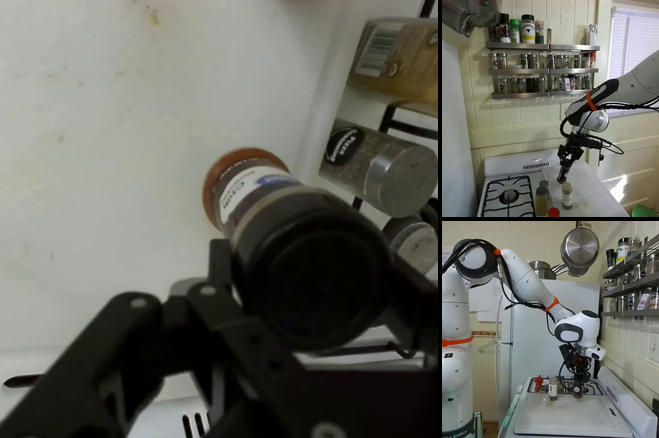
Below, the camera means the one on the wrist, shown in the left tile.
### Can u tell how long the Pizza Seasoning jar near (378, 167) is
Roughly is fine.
Roughly 7 centimeters.

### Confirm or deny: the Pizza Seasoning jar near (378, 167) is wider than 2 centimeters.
Yep.

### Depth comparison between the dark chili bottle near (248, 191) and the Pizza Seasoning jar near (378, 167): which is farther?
The Pizza Seasoning jar.

